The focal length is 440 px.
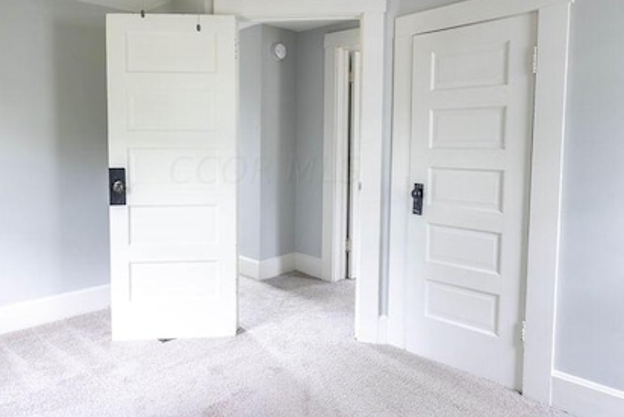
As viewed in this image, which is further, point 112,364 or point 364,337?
point 364,337

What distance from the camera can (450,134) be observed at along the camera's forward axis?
246 centimetres

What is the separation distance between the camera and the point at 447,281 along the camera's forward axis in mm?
2595

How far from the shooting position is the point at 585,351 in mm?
2212

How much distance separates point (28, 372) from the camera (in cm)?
228

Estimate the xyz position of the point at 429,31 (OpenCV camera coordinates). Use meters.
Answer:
(0.64, -0.99, 2.45)

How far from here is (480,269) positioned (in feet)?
8.12

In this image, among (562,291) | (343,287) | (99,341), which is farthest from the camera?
(343,287)

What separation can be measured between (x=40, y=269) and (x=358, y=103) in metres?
2.82

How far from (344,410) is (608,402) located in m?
1.14

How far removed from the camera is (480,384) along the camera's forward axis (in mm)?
2462

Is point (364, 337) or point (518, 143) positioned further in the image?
point (364, 337)

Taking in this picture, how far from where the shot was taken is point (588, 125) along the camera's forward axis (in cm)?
207

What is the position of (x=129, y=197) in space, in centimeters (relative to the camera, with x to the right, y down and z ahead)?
(-110, -7, 253)

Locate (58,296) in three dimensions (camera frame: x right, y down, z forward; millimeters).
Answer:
(-1774, 609, 2951)

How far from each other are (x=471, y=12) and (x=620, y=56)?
686 millimetres

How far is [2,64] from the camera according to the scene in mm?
2502

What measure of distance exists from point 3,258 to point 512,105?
3115 mm

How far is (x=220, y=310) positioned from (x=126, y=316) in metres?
0.57

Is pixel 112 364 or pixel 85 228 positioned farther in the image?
pixel 85 228

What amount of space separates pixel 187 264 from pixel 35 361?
0.97m

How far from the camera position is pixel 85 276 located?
3.09m

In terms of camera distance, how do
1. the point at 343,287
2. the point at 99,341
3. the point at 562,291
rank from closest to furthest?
the point at 562,291 → the point at 99,341 → the point at 343,287
